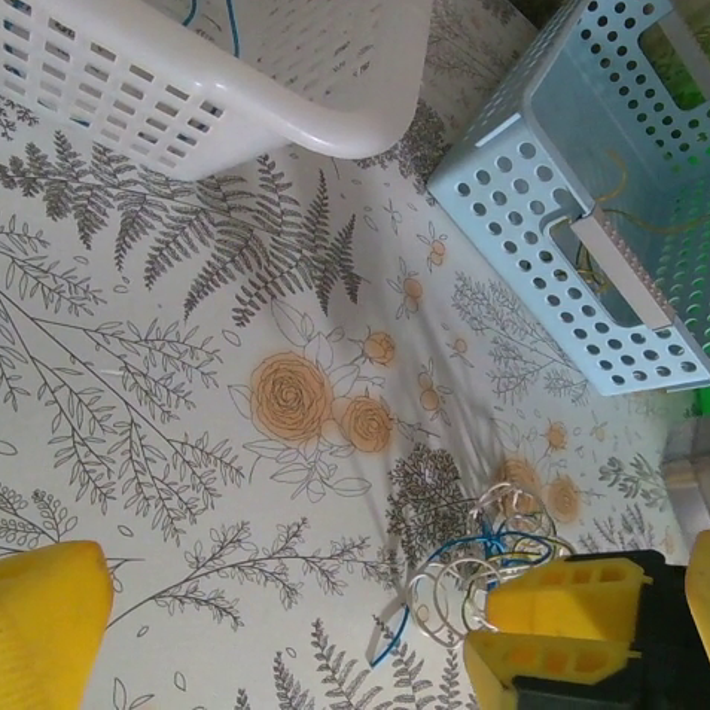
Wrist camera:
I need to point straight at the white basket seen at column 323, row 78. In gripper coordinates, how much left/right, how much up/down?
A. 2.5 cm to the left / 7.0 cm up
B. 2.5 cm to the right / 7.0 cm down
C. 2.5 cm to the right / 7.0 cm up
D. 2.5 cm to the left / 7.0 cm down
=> A.
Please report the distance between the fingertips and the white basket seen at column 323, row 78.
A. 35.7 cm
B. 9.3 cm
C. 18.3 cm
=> C.
